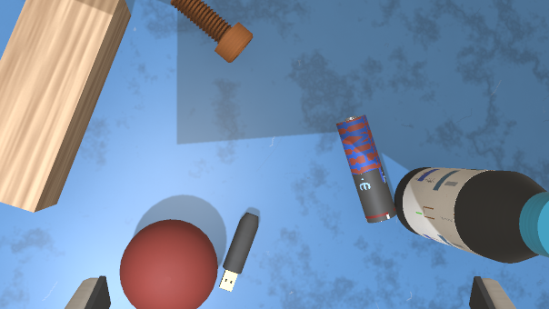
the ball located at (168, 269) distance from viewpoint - 0.283 m.
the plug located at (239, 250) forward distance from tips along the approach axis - 0.165 m.
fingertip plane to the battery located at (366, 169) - 0.196 m.
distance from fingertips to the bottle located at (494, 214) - 0.163 m.
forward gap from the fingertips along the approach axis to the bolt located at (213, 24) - 0.228 m.
